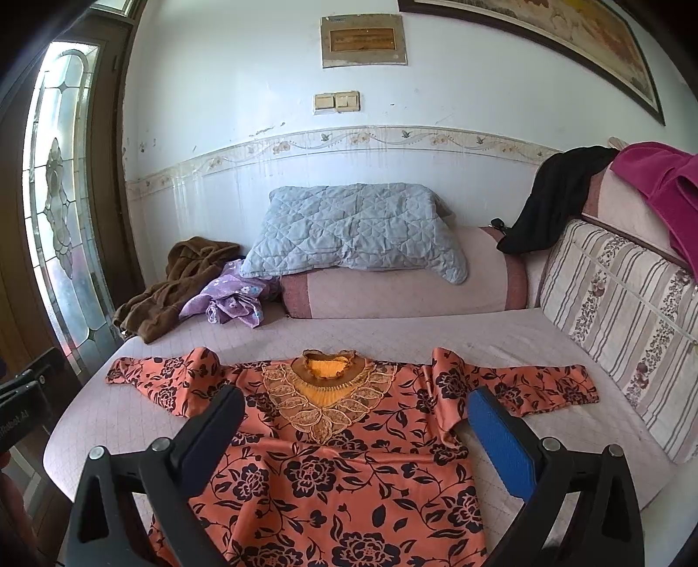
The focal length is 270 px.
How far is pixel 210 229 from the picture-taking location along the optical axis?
1.021 meters

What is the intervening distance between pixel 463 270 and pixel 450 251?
0.077 meters

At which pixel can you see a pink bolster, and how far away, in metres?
(402,288), 0.763 metres

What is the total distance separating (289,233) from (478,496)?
0.745m

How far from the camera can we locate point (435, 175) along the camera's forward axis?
0.901m

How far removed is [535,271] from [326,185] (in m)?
0.815

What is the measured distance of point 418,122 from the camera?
2.674 feet

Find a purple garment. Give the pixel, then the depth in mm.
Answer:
[231, 301], 709 mm

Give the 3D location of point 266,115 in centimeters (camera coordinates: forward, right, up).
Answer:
(81.0, -34.3, 74.7)

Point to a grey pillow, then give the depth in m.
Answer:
(354,231), 0.706 m

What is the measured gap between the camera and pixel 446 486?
11.50 inches

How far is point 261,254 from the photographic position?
28.26 inches

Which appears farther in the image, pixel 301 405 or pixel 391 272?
pixel 391 272

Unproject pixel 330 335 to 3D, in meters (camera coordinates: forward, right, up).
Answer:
(0.698, -0.062, -0.074)

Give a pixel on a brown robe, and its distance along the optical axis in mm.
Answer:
(175, 284), 768 mm

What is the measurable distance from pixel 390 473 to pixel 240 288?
0.616 meters

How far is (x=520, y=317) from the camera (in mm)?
728

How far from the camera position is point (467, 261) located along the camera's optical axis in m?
0.760

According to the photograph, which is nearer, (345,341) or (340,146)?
(345,341)

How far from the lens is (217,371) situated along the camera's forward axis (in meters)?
0.512

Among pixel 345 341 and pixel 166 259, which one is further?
pixel 166 259
